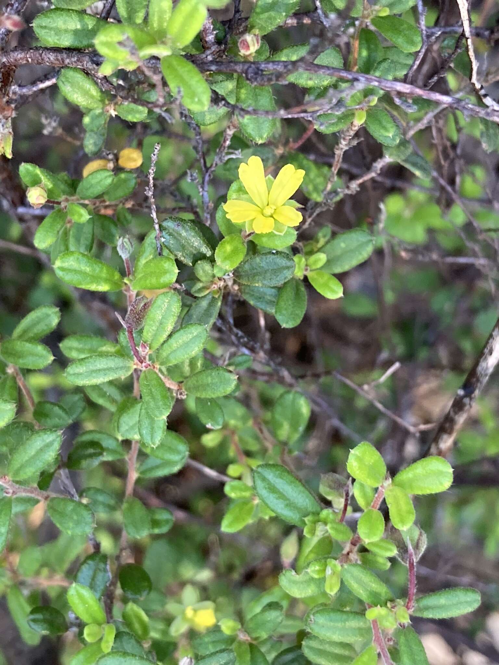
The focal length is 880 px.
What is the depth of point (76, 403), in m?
0.237
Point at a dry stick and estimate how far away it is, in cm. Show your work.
Location: (151, 196)
Edge pixels: (156, 143), (158, 255)
Size in pixels = √((158 - 156)² + (255 - 143)²) = 112 px
True size ≈ 2.5 cm
Distance = focal length × true size / size in pixels = 880 × 2.5 / 112 = 19.6 cm
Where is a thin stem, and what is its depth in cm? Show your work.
Location: (410, 578)
Edge pixels: (410, 541), (410, 611)
Size in pixels = 611 - 541 = 70 px
True size ≈ 1.5 cm
Distance = focal length × true size / size in pixels = 880 × 1.5 / 70 = 18.9 cm
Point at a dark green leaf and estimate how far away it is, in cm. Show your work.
Location: (284, 493)
Edge pixels: (255, 469), (308, 515)
Size in pixels = √((308 - 255)² + (515 - 469)²) = 70 px
True size ≈ 1.7 cm
Distance = focal length × true size / size in pixels = 880 × 1.7 / 70 = 21.4 cm
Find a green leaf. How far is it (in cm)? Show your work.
Location: (66, 29)
Edge pixels: (32, 26), (98, 30)
Size in pixels = √((98 - 32)² + (30 - 26)²) = 66 px
True size ≈ 1.4 cm
Distance = focal length × true size / size in pixels = 880 × 1.4 / 66 = 18.7 cm
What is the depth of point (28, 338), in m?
0.222
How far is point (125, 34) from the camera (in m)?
0.169
